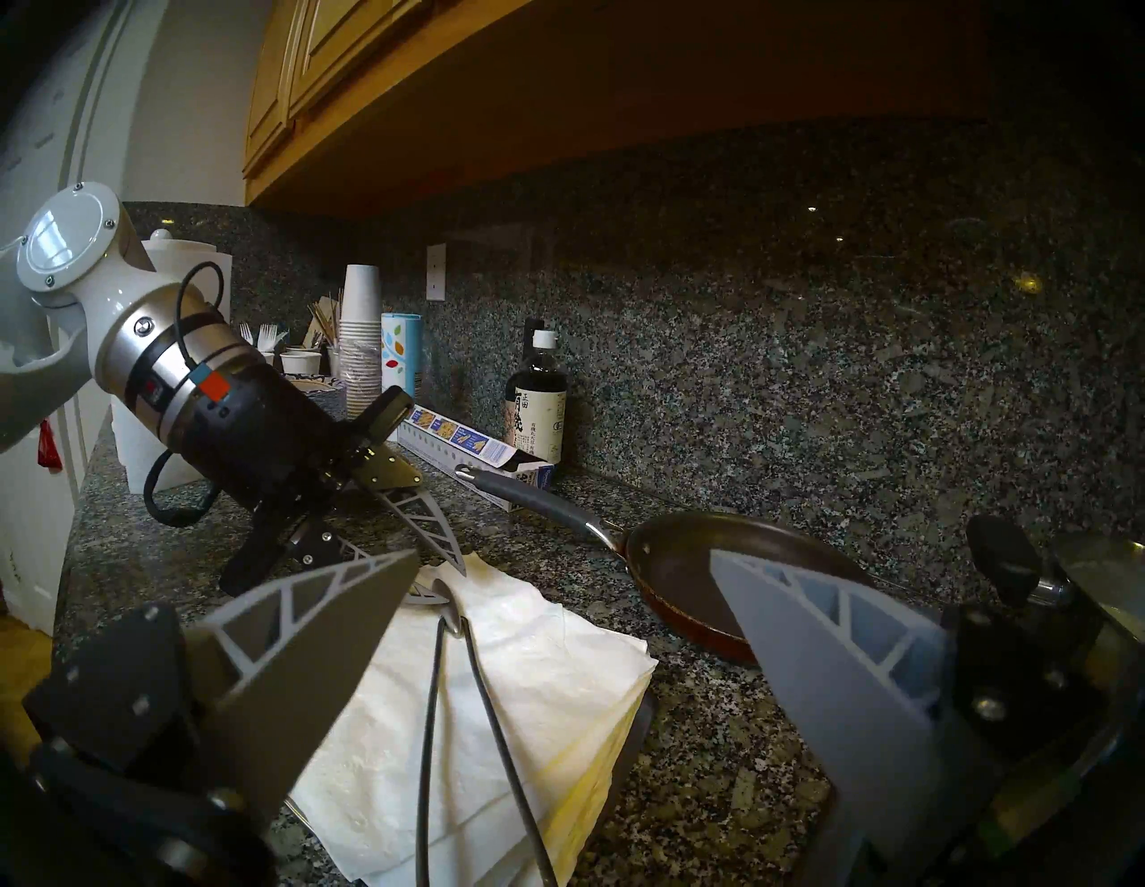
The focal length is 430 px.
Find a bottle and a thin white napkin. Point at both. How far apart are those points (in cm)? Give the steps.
Bottle: at (538, 383), depth ≈ 56.6 cm
Thin white napkin: at (558, 673), depth ≈ 21.4 cm
Gap in the image plane ≈ 19.5 cm
Depth gap = 56.6 - 21.4 = 35.2 cm
Distance = √(gap in the image plane² + depth gap²) = √(19.5² + 35.2²) = 40.2 cm
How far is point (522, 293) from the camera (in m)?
0.712
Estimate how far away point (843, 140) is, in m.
0.369
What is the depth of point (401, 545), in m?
0.411
